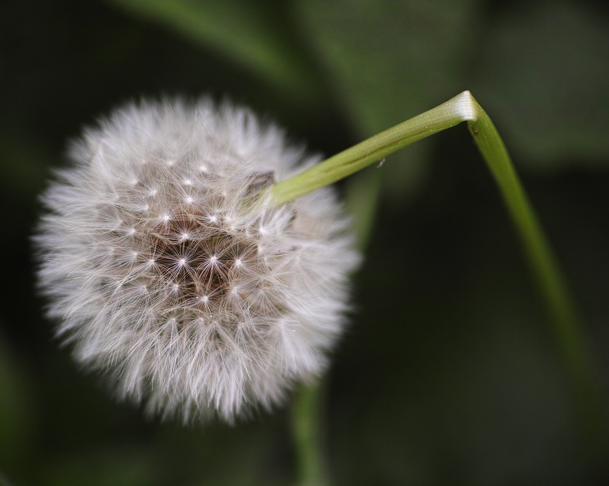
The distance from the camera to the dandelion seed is 9.0 centimeters.
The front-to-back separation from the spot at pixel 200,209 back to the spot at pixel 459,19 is 2.2 centimeters.
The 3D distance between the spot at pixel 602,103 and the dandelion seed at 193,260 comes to 7.8 centimeters.
